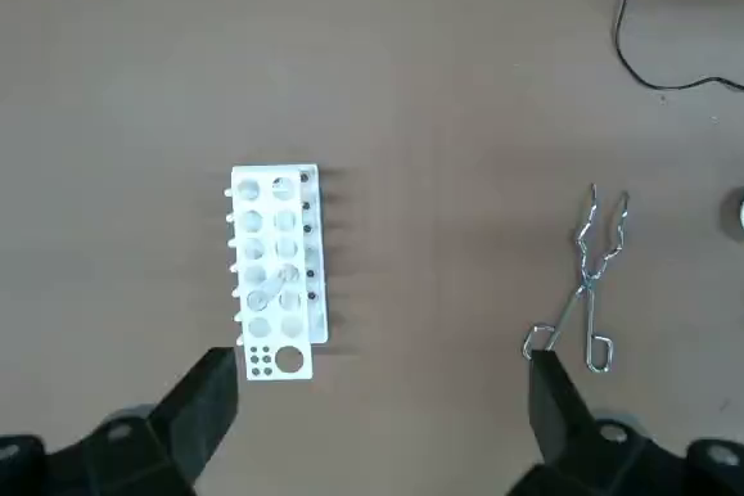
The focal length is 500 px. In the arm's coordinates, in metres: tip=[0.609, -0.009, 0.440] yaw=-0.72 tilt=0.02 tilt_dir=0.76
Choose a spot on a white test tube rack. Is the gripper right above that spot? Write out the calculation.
White test tube rack: pixel (276, 271)
Spot straight below the gripper: (412, 197)
Gap right in the image ≈ -0.137 m
Gap up in the image ≈ -0.065 m
Image right, in the arm's axes = (cos(yaw), sin(yaw)) = (cos(-0.72), sin(-0.72)) = (0.752, -0.659)
Image up, in the arm's axes = (-sin(yaw), cos(yaw)) = (0.659, 0.752)
Move = gap right × image right + gap up × image up = -0.137 × (0.752, -0.659) + (-0.065) × (0.659, 0.752) = (-0.146, 0.041) m
Goal = tip + move = (0.609, -0.009) + (-0.146, 0.041) = (0.463, 0.032) m
Length of the move = √((-0.146)² + 0.041²) = 0.152 m
Lined up (within 0.02 m)? 0.152 ≥ 0.02, so no
